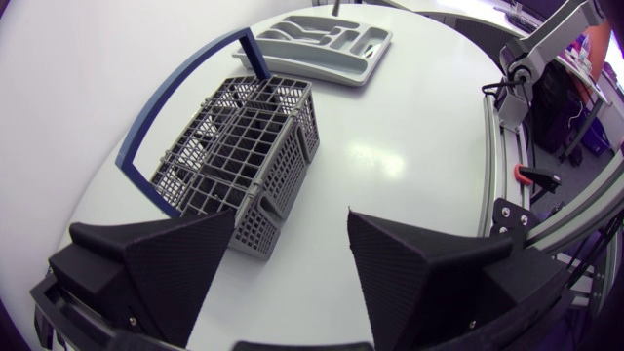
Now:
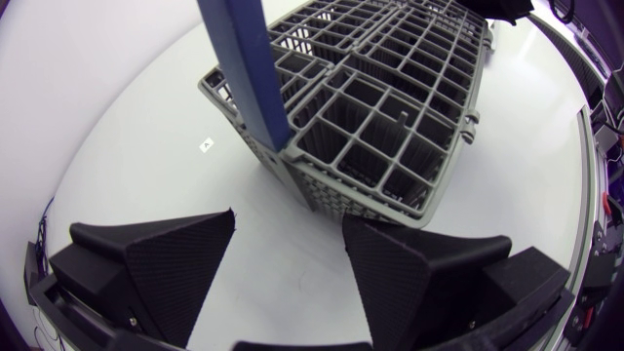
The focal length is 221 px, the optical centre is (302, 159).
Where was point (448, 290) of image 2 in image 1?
on the gripper
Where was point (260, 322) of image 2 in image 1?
hidden
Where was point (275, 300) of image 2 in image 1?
hidden
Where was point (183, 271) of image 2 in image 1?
on the gripper
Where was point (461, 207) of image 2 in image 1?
[312, 218]
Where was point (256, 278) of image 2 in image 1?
hidden
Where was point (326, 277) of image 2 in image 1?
[226, 270]
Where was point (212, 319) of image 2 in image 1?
hidden
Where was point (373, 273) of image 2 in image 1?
on the gripper
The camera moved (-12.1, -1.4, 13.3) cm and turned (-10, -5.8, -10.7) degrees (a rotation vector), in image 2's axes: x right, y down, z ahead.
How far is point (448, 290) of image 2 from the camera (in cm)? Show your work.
Same point in image 1: it moves with the camera, so can't triangulate
Depth by eye ≈ 3.5 cm
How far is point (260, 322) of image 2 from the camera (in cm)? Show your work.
Same point in image 1: hidden, so can't triangulate
Depth by eye ≈ 15.7 cm
